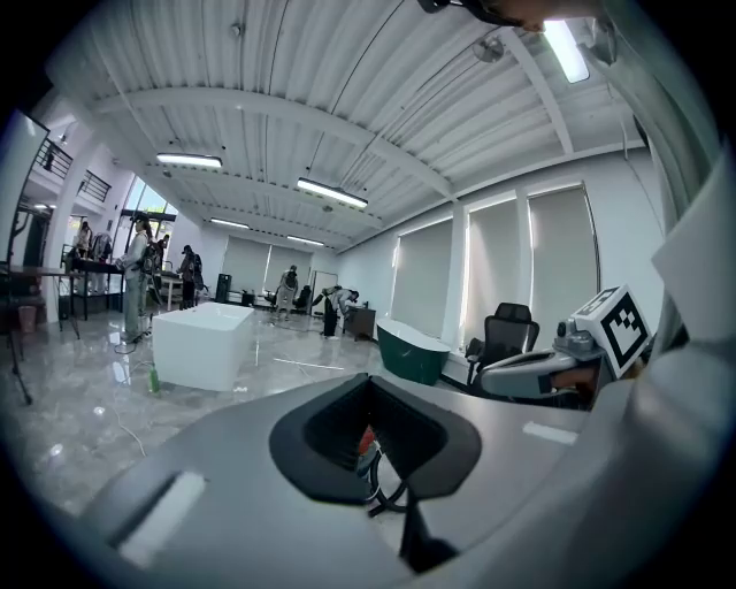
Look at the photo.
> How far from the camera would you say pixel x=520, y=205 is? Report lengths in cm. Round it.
Approx. 165 centimetres
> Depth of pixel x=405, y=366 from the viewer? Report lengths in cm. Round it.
Approx. 214 centimetres
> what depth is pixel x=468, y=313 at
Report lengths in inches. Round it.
Approx. 92 inches
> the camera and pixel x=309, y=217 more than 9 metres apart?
No
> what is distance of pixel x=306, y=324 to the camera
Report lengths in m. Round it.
Approx. 4.81 metres
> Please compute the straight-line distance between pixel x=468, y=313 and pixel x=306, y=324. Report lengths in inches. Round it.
Approx. 164 inches
